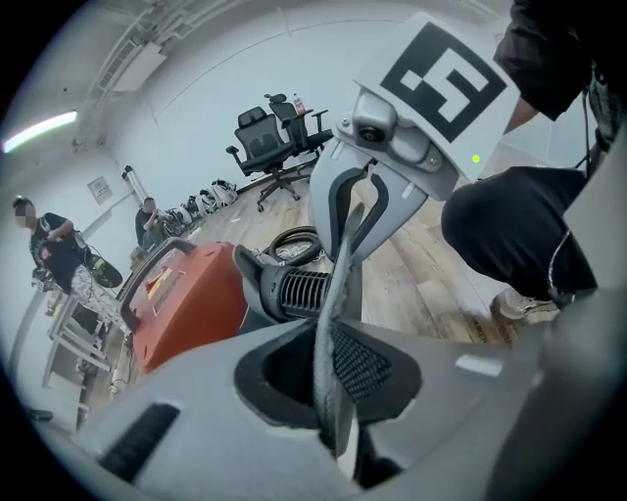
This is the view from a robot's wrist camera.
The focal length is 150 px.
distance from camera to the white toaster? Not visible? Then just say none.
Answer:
none
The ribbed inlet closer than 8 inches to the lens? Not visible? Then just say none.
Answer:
Yep
